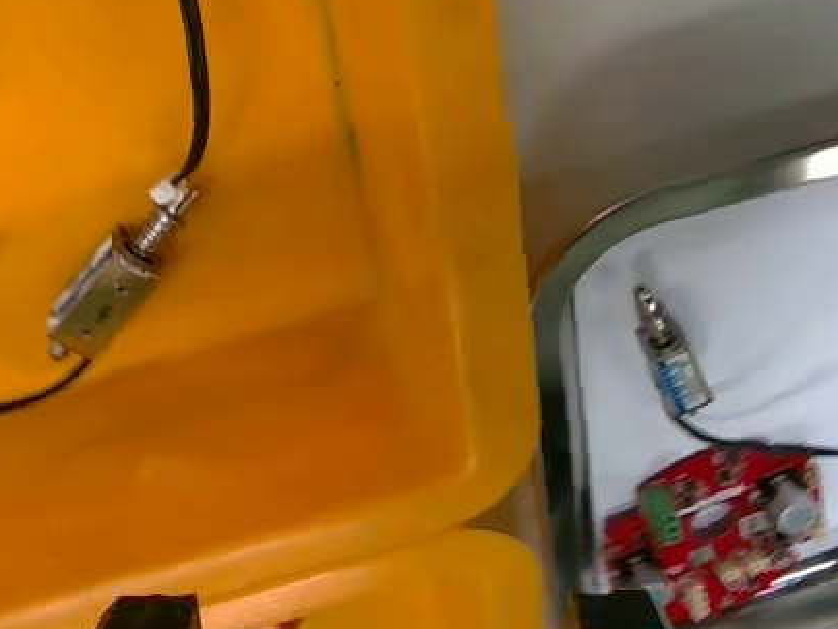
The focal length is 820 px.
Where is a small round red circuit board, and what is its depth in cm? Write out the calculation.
Position in the image: (710, 532)
Edges: (612, 576), (818, 485)
Apparent size = √((818 - 612)² + (576 - 485)²) = 225 px
Physical size ≈ 8.8 cm
Distance = focal length · physical size / apparent size = 820 · 8.8 / 225 = 32.1 cm
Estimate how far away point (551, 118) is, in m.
0.217
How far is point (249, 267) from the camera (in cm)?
21.7
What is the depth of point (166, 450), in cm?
20.2
